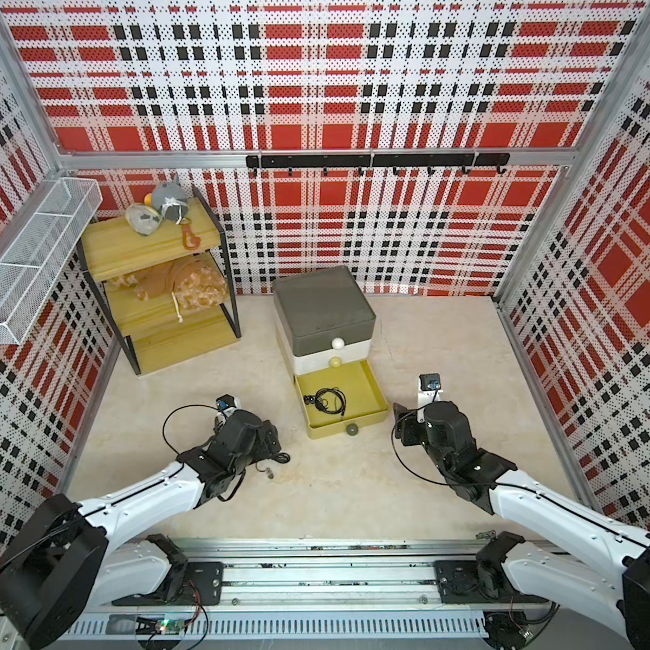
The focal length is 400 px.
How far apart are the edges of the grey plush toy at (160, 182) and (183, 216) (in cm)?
9.0
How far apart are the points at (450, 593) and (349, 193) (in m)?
0.901
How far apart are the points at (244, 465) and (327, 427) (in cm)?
24.5
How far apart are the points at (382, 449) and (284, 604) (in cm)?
37.6
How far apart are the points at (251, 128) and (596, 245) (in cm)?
81.6
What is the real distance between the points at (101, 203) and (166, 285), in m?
0.243
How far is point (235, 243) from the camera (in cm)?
114.2
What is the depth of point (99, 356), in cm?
113.6
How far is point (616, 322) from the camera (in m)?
0.832
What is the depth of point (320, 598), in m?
0.743
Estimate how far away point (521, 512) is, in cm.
54.8
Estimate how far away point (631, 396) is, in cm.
80.1
